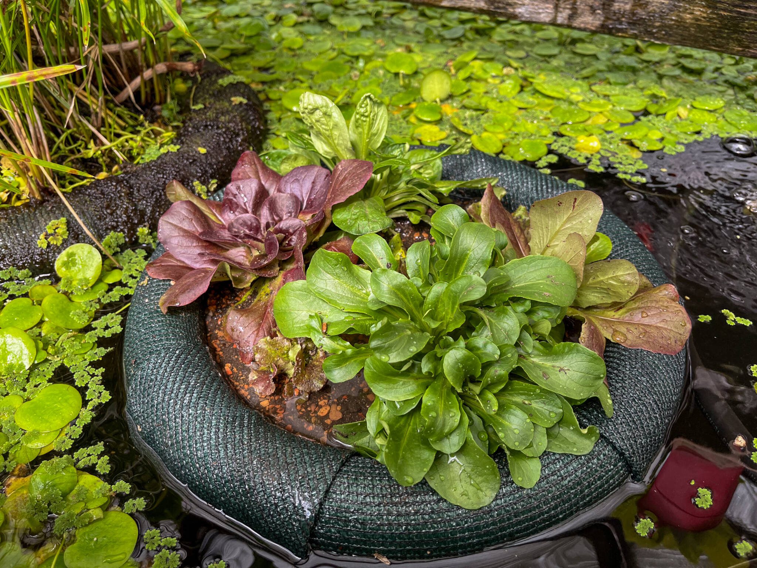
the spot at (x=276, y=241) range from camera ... 0.61 metres
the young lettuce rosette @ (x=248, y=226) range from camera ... 0.64 metres
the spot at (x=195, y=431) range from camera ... 0.55 metres
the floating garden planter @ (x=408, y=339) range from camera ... 0.53 metres
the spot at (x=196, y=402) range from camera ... 0.56 metres
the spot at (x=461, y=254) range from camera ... 0.55 metres
